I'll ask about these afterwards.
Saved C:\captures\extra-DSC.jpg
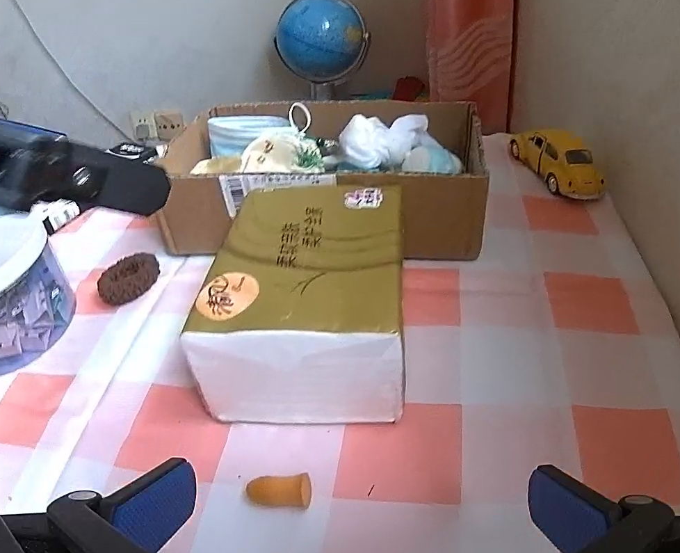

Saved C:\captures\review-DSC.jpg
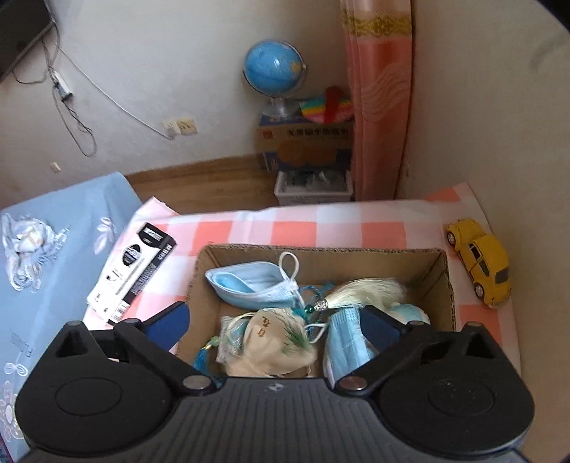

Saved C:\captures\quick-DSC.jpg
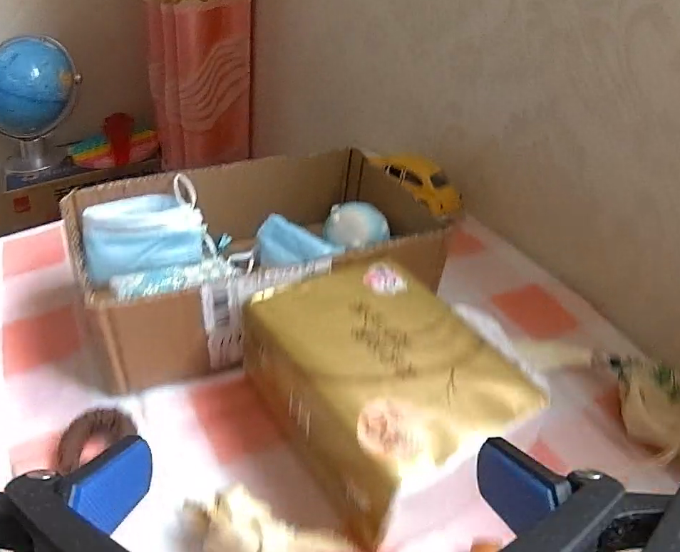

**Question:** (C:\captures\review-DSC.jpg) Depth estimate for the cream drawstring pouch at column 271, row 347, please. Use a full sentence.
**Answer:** The cream drawstring pouch at column 271, row 347 sits 20.7 cm from the camera.

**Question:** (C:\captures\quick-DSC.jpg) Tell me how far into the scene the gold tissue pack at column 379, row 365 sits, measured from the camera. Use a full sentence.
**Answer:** Relative to the camera, the gold tissue pack at column 379, row 365 sits at a depth of 23.4 cm.

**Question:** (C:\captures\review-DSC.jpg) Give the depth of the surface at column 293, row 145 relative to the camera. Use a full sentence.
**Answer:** The camera depth at the surface at column 293, row 145 is 90.0 cm.

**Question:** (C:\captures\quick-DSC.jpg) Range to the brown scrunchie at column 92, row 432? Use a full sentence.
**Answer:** Along the camera's viewing axis, the brown scrunchie at column 92, row 432 is 24.3 cm out.

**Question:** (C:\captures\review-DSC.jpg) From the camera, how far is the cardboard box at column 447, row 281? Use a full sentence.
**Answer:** The estimated depth of the cardboard box at column 447, row 281 from the camera is 19.1 cm.

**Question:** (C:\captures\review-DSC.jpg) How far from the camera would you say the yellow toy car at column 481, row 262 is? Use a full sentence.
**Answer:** The range from the camera to the yellow toy car at column 481, row 262 is 22.7 cm.

